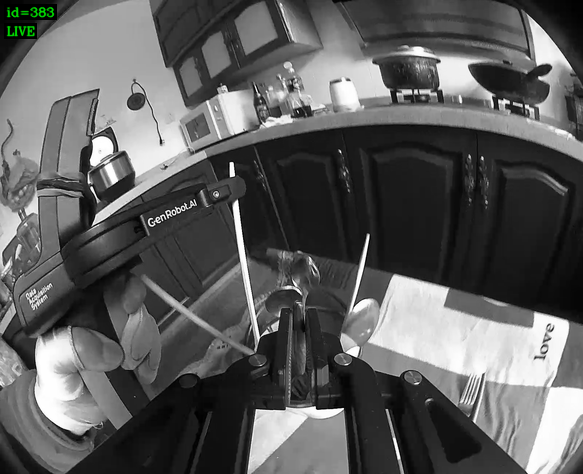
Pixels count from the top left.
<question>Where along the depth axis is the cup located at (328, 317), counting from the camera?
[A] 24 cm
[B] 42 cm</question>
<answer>A</answer>
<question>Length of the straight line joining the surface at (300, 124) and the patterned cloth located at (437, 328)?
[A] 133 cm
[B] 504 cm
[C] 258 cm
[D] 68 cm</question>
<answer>D</answer>
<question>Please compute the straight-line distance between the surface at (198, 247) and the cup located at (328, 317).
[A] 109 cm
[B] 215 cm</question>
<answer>A</answer>
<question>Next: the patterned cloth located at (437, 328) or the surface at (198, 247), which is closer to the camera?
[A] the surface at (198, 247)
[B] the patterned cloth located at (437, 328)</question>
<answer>B</answer>
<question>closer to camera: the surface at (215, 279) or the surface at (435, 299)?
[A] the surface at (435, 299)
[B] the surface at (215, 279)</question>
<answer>A</answer>
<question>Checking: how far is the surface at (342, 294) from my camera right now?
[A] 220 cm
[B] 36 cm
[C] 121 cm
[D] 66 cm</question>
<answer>B</answer>
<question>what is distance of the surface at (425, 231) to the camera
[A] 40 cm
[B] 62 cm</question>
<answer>B</answer>
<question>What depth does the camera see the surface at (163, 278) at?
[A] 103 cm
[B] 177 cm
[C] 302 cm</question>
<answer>A</answer>
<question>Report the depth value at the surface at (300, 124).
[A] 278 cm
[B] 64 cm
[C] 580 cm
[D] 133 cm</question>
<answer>B</answer>
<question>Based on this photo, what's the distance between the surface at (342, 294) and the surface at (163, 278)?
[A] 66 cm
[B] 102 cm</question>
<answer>B</answer>
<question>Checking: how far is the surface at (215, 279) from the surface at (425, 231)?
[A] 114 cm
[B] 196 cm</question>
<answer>A</answer>
